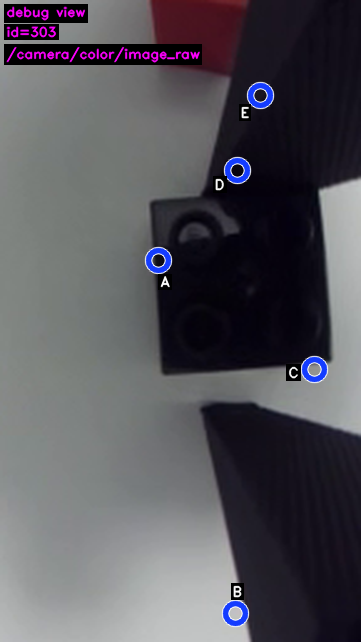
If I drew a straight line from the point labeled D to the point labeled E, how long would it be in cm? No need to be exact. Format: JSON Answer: {"value_cm": 3}
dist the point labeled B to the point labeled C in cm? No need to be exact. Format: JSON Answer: {"value_cm": 6}
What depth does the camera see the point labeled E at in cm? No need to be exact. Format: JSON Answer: {"value_cm": 8}
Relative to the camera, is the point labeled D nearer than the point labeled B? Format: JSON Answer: {"value": true}
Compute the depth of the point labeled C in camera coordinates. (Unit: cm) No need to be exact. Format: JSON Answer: {"value_cm": 12}
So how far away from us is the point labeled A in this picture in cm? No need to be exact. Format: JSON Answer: {"value_cm": 12}
